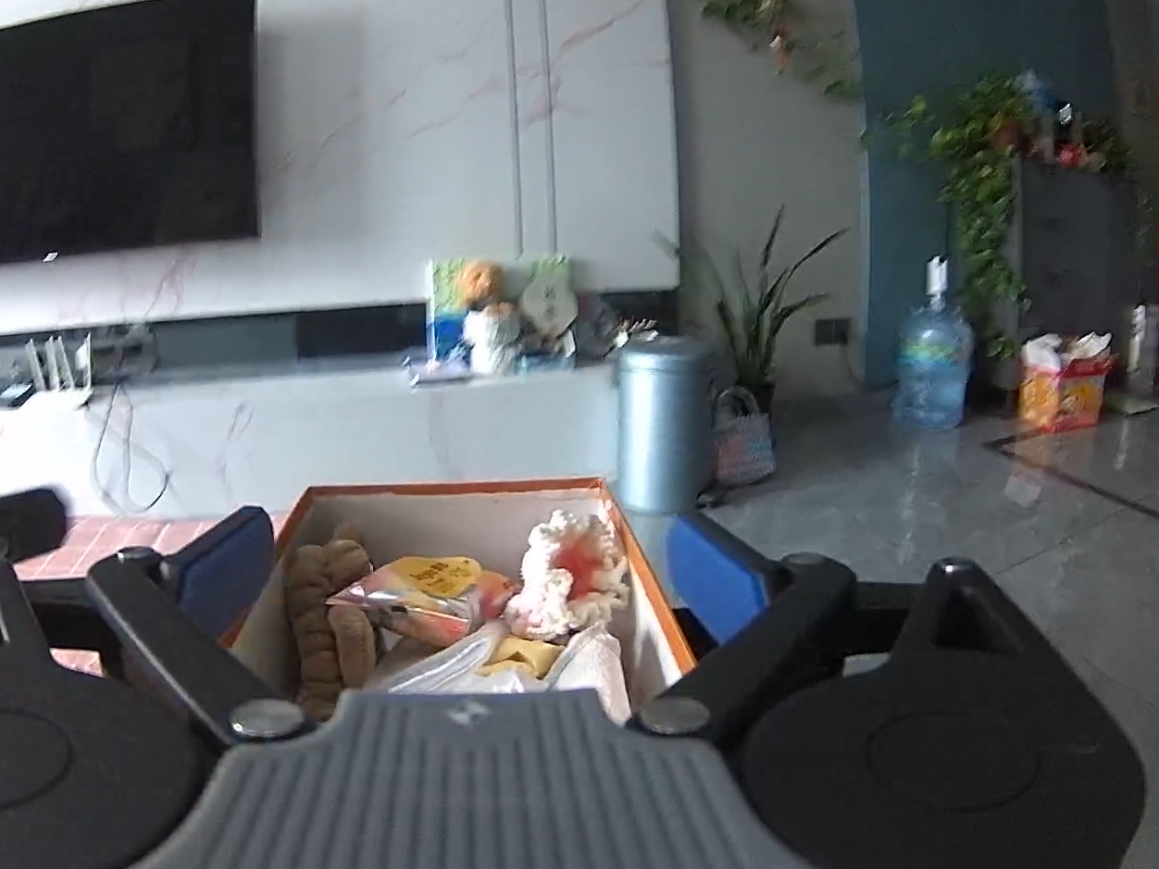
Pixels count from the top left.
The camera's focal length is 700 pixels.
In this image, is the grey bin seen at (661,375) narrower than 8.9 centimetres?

nope

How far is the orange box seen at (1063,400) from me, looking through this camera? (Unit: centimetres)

about 168.8 centimetres

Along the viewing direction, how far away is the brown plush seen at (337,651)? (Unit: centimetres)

about 34.0 centimetres

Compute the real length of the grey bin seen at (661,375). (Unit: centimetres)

about 41.6 centimetres

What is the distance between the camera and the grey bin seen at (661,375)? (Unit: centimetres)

about 151.0 centimetres

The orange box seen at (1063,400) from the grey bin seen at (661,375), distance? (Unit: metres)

about 1.555 metres

